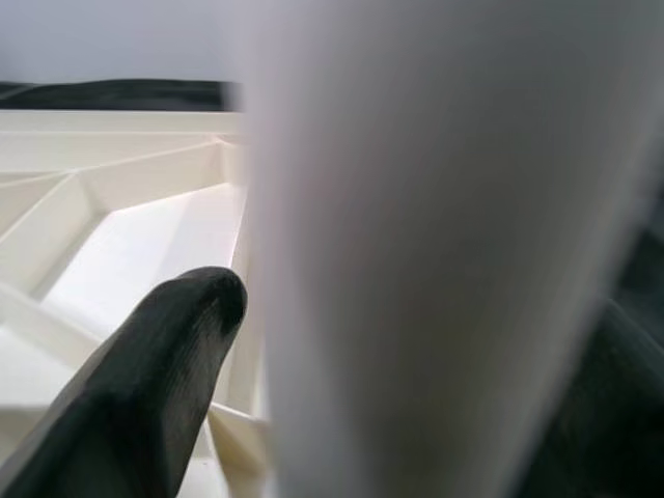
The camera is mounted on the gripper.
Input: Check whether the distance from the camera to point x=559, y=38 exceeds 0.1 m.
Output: No
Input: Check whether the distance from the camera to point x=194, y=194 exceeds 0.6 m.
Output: No
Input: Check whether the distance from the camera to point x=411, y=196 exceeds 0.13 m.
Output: No
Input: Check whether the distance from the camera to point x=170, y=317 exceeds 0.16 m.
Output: No
